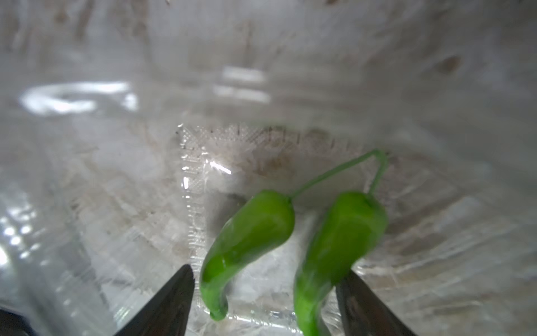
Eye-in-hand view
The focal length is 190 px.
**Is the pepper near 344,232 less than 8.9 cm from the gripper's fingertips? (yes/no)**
yes

